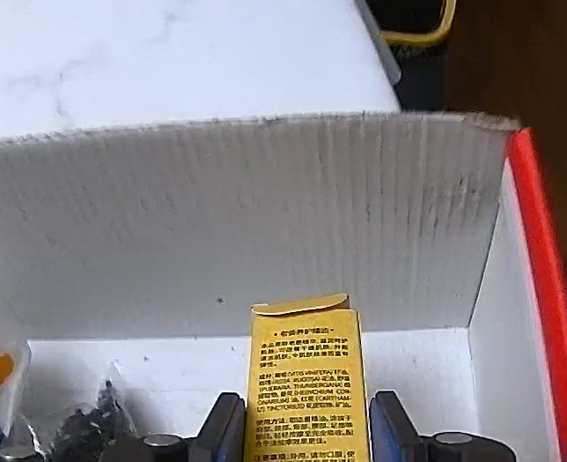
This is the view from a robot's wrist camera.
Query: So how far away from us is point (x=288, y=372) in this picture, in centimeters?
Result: The depth is 15.4 cm.
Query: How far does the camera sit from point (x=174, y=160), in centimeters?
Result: I'd estimate 18.9 cm.
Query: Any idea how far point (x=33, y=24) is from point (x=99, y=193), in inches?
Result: Looks like 11.3 in.
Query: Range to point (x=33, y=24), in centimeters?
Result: It's 42.4 cm away.
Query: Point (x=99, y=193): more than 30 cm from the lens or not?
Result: no
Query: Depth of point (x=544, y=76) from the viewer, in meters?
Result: The camera is 1.459 m from point (x=544, y=76).
